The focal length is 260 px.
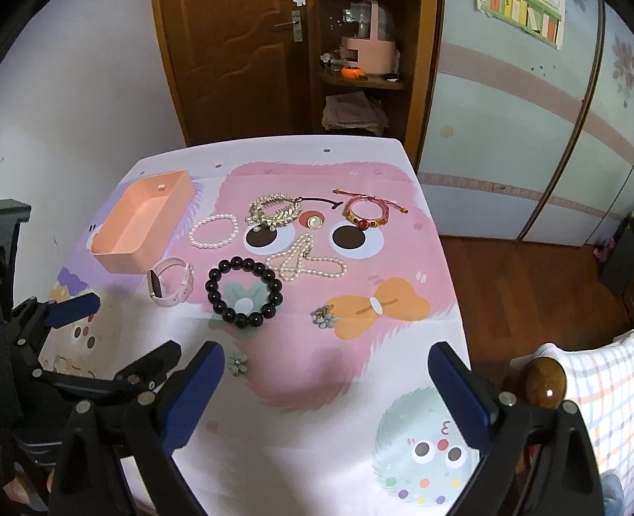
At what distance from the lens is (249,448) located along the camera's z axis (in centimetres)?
17.3

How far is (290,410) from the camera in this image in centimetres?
19.6

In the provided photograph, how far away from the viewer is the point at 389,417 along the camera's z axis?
0.186 metres

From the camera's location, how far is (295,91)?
1.240 metres

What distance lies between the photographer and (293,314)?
258mm

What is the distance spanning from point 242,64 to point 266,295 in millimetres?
1433

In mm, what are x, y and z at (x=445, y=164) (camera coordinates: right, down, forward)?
(499, -374, 878)

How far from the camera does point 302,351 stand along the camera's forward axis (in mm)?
232

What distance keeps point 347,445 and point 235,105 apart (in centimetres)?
163.6

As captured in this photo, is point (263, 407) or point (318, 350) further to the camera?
point (318, 350)

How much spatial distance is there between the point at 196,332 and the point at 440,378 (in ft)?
0.789

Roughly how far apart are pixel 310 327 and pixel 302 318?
0.044ft

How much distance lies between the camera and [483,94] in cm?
61.8

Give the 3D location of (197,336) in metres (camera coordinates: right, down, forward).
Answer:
(-0.127, 0.081, 0.243)

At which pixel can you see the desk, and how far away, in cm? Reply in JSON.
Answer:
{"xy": [309, 478], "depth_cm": 15.5}

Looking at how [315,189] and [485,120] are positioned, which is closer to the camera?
[315,189]

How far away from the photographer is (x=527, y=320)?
88.6cm

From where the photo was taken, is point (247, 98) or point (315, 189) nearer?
point (315, 189)
